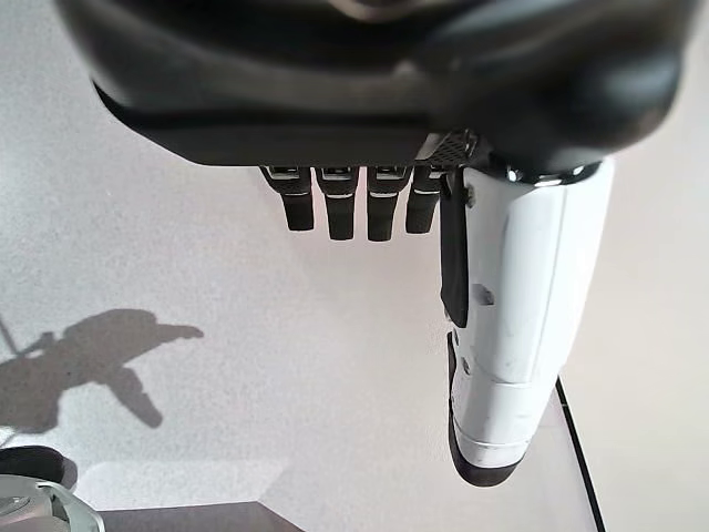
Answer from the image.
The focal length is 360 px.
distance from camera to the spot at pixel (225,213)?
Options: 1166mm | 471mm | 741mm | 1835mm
741mm
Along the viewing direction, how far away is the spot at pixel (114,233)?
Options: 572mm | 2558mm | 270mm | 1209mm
572mm
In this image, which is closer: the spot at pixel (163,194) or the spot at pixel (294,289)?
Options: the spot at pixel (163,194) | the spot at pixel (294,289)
the spot at pixel (163,194)
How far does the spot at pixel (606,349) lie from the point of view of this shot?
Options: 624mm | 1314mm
1314mm
